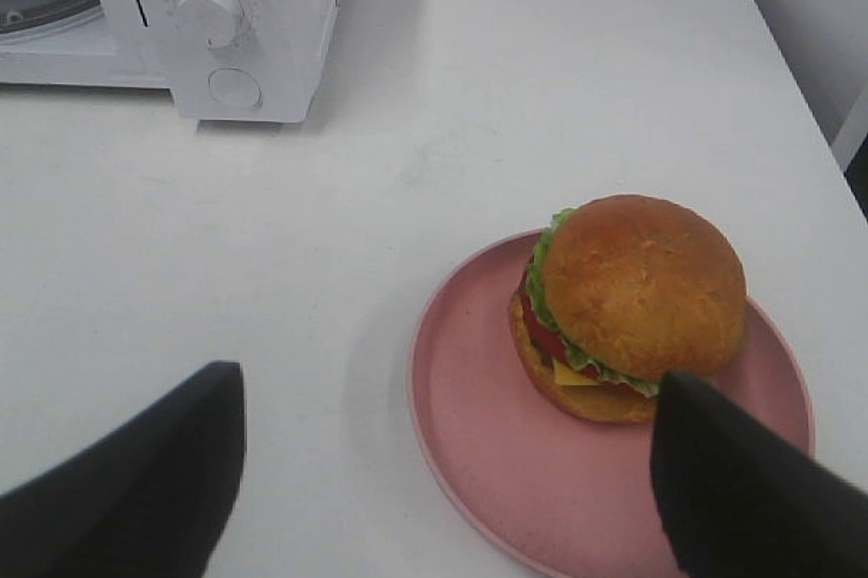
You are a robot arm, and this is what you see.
Query: How much do the fingers need to go left or right to get in line with the round pink plate at <486, 473>?
Result: 1.7 centimetres right
Query: Work out how far the round pink plate at <486, 473> is from the camera's viewpoint.
Result: around 34.5 centimetres
Query: In the wrist-mounted camera's picture, how far above or below the tool's aim does the round pink plate at <486, 473> appear?
Result: 16.0 centimetres down
